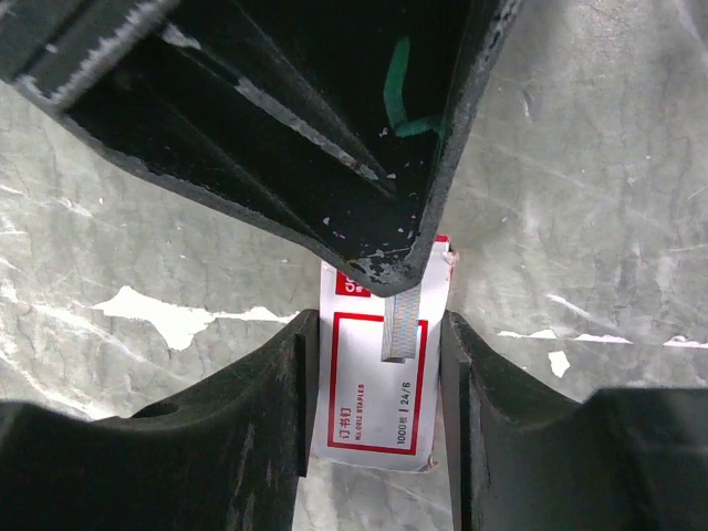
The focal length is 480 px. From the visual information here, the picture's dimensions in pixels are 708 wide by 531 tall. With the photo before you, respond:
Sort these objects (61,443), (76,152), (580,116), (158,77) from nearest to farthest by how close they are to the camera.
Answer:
(61,443)
(158,77)
(580,116)
(76,152)

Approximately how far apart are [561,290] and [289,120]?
0.345ft

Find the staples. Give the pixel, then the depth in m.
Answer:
[402, 326], 0.136 m

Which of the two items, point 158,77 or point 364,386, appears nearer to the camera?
point 158,77

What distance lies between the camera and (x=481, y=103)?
0.14 m

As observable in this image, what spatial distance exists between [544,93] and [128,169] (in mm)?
114

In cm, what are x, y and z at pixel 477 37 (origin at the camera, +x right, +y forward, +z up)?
(1.7, 6.3, 3.1)

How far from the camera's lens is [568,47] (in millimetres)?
132

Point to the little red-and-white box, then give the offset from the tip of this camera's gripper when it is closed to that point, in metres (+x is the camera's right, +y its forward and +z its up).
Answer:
(366, 426), offset (-0.005, -0.006, -0.030)

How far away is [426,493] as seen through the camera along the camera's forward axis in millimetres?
163

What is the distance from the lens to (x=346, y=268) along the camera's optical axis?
0.348 ft

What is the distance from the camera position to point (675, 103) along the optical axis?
0.428 ft

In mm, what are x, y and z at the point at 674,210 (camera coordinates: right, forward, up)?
(97, 136, 17)

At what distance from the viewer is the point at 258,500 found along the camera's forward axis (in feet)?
0.26

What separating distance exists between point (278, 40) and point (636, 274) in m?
0.13

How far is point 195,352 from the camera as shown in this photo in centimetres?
16.5

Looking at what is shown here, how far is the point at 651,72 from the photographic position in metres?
0.13

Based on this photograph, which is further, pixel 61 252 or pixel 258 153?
pixel 61 252
